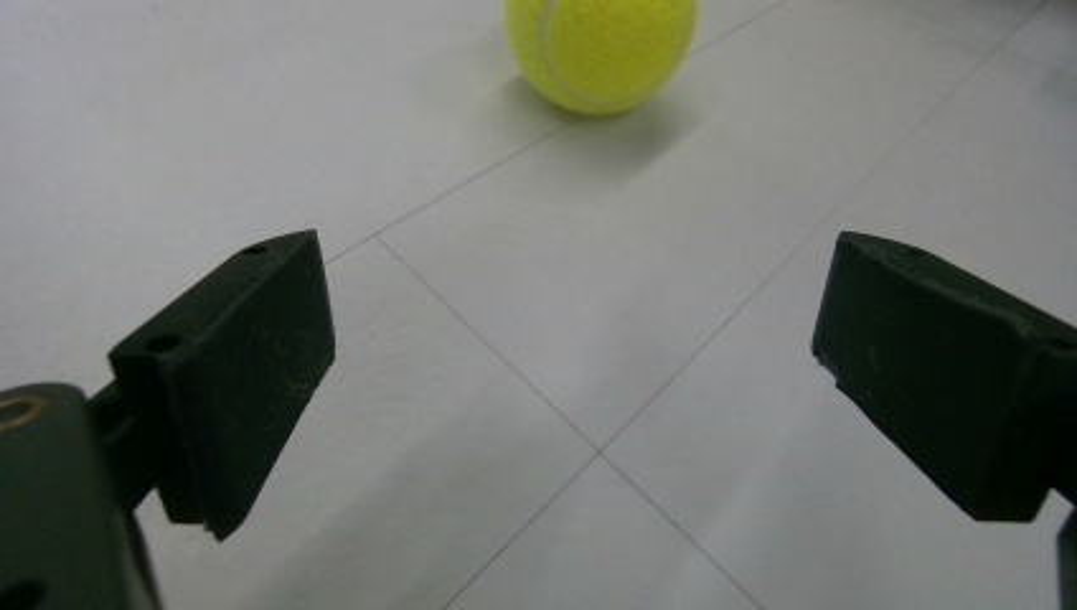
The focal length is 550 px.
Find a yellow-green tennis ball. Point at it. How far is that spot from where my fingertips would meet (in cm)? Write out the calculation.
Where the fingertips would meet: at (562, 281), depth ~ 10.8 cm
Yellow-green tennis ball: at (600, 49), depth ~ 17.1 cm
Ahead = object depth - fingertip depth = 17.1 - 10.8 = 6.3 cm
Right of the fingertips ~ 1.5 cm
Down from the fingertips ~ -7.5 cm
Straight-line distance = sqrt(ahead**2 + right**2 + down**2) = sqrt(6.3**2 + 1.5**2 + (-7.5)**2) = 9.9 cm
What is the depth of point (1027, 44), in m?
0.283
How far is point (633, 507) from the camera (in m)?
0.126
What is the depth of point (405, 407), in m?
0.134
